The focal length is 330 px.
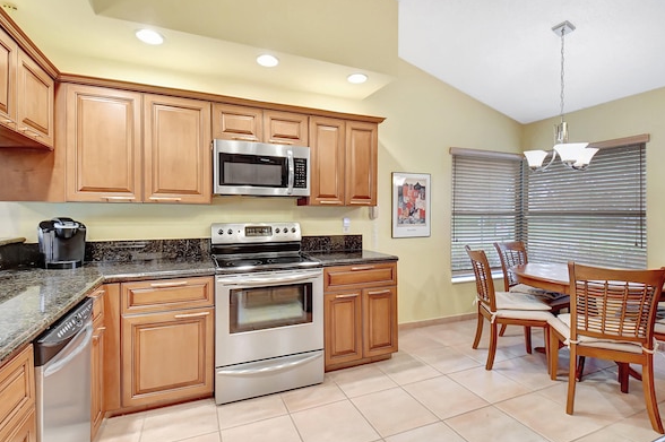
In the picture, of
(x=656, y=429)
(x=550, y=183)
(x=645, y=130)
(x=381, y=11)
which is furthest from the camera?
(x=550, y=183)

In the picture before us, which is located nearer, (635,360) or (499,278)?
(635,360)

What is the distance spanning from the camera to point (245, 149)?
2595 mm

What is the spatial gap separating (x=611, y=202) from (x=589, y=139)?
0.74 meters

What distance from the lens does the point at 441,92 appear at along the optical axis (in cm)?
390

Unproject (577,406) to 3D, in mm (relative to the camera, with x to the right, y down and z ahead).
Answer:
(1676, 1270, 2316)

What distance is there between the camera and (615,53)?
2.90 meters

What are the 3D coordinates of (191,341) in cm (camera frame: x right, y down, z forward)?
(-96, 82, 223)

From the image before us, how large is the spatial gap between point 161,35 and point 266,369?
7.94 feet

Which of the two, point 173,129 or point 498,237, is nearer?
point 173,129

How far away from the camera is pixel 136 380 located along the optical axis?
211 cm

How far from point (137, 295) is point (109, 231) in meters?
0.78

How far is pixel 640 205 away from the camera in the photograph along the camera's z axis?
3.35 m

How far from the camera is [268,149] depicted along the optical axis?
2.69 metres

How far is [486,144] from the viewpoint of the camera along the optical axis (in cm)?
420

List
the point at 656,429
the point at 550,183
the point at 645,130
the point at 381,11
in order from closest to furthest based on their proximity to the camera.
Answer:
the point at 656,429
the point at 381,11
the point at 645,130
the point at 550,183

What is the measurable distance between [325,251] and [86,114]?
86.1 inches

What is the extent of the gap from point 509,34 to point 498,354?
2.93m

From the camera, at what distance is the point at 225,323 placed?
228 centimetres

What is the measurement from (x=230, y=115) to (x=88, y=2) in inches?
41.1

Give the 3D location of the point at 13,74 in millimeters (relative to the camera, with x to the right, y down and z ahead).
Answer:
(-1630, -750, 1627)

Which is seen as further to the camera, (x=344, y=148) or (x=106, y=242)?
(x=344, y=148)

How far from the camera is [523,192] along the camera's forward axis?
4.50 metres
